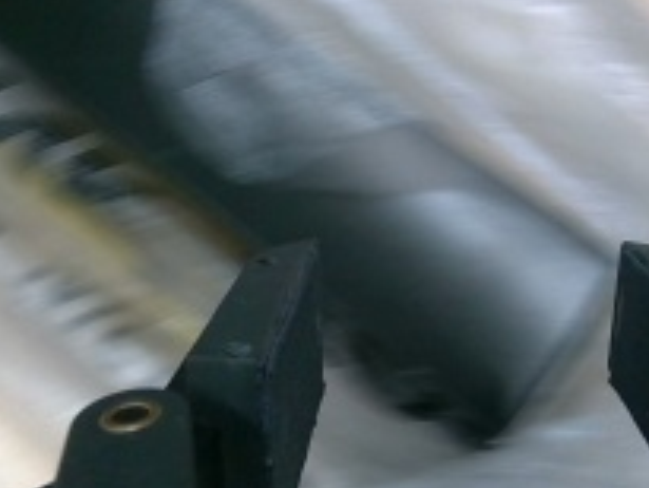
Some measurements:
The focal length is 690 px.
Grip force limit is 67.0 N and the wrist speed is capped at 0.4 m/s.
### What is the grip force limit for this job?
The grip force limit is 67.0 N.

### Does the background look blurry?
Yes, it does

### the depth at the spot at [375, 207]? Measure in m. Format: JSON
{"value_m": 0.182}

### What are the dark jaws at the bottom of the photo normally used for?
Gripping and holding objects

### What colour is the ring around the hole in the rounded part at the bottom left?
The ring is a brassy gold colour.

